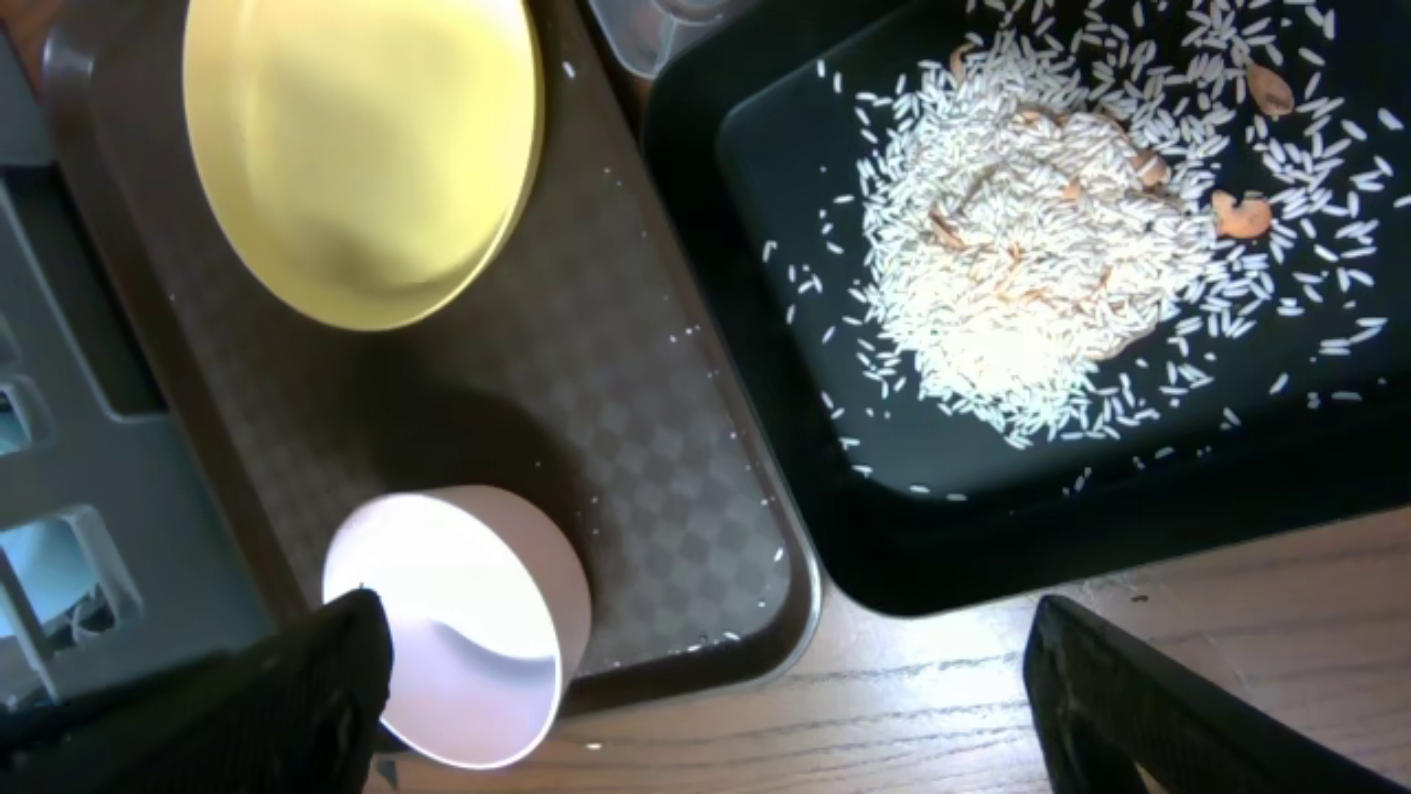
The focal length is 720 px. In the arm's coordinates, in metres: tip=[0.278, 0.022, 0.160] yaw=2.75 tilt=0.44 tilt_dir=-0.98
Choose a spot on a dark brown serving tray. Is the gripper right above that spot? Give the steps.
Dark brown serving tray: pixel (556, 395)
Going straight down, the gripper lands at: (878, 408)
Error right in the picture ≈ -0.132 m
Error up in the picture ≈ -0.005 m
Picture right, in the arm's axes = (cos(yaw), sin(yaw)) = (cos(2.75), sin(2.75)) = (-0.924, 0.382)
Picture up, in the arm's axes = (-sin(yaw), cos(yaw)) = (-0.382, -0.924)
Move = error right * picture right + error up * picture up = -0.132 * (-0.924, 0.382) + (-0.005) * (-0.382, -0.924) = (0.124, -0.046) m
Goal = tip + move = (0.278, 0.022) + (0.124, -0.046) = (0.402, -0.024) m
Length of the move = sqrt(0.124^2 + (-0.046)^2) = 0.132 m
Lined up (within 0.02 m)? 0.132 >= 0.02, so no
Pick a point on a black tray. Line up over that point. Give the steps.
Black tray: pixel (752, 122)
Going straight down, the gripper lands at: (878, 408)
Error right in the picture ≈ -0.047 m
Error up in the picture ≈ 0.098 m
Picture right, in the arm's axes = (cos(yaw), sin(yaw)) = (cos(2.75), sin(2.75)) = (-0.924, 0.382)
Picture up, in the arm's axes = (-sin(yaw), cos(yaw)) = (-0.382, -0.924)
Move = error right * picture right + error up * picture up = -0.047 * (-0.924, 0.382) + 0.098 * (-0.382, -0.924) = (0.006, -0.109) m
Goal = tip + move = (0.278, 0.022) + (0.006, -0.109) = (0.284, -0.087) m
Length of the move = sqrt(0.006^2 + (-0.109)^2) = 0.109 m
Already lined up (within 0.02 m)? 0.109 >= 0.02, so no
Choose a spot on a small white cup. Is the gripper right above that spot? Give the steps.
Small white cup: pixel (492, 693)
Going straight down, the gripper lands at: (878, 408)
Error right in the picture ≈ -0.162 m
Error up in the picture ≈ -0.140 m
Picture right, in the arm's axes = (cos(yaw), sin(yaw)) = (cos(2.75), sin(2.75)) = (-0.924, 0.382)
Picture up, in the arm's axes = (-sin(yaw), cos(yaw)) = (-0.382, -0.924)
Move = error right * picture right + error up * picture up = -0.162 * (-0.924, 0.382) + (-0.140) * (-0.382, -0.924) = (0.203, 0.067) m
Goal = tip + move = (0.278, 0.022) + (0.203, 0.067) = (0.481, 0.089) m
Length of the move = sqrt(0.203^2 + 0.067^2) = 0.214 m
Lined up (within 0.02 m)? 0.214 >= 0.02, so no
